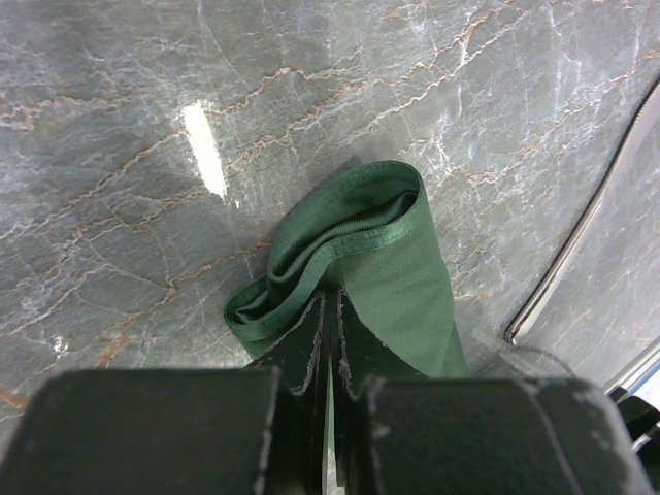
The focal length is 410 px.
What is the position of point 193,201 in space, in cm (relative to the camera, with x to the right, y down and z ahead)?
(-4.2, -1.4, 11.9)

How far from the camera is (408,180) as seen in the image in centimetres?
14.7

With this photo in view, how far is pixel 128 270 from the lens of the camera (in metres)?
0.12

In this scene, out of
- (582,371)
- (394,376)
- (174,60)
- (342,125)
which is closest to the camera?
(394,376)

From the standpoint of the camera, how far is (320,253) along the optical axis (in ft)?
0.44

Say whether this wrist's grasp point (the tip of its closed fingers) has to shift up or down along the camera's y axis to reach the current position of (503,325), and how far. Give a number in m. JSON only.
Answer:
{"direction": "down", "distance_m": 0.030}

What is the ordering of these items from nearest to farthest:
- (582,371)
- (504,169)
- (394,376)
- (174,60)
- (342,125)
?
(394,376)
(174,60)
(342,125)
(504,169)
(582,371)

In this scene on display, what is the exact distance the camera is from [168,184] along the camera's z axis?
113 millimetres

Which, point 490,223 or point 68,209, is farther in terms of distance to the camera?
point 490,223

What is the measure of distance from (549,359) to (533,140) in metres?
0.20

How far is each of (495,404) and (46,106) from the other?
0.357ft

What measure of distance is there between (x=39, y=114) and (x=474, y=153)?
157mm

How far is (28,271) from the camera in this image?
0.336ft

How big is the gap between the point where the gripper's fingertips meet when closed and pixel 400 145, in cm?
6.4

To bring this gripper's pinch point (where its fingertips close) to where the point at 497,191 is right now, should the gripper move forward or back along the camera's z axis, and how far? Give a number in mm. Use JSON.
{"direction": "forward", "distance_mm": 49}

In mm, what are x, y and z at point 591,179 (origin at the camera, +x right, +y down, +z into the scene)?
(158, -43, 248)

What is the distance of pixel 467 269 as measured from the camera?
21.1 centimetres

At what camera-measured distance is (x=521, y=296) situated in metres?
0.26

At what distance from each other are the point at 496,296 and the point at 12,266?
0.741 ft

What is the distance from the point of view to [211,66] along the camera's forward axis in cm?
10.7

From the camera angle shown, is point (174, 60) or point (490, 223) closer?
point (174, 60)

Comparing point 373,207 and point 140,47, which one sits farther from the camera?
point 373,207

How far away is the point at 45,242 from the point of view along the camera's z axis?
10.2cm

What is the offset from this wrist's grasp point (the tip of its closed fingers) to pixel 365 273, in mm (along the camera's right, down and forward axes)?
(13, -9, 1)

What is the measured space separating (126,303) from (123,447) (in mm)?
100

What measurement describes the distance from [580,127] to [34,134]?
24.1 centimetres

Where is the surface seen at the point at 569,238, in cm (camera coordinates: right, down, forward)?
(15.3, -0.7, 26.2)
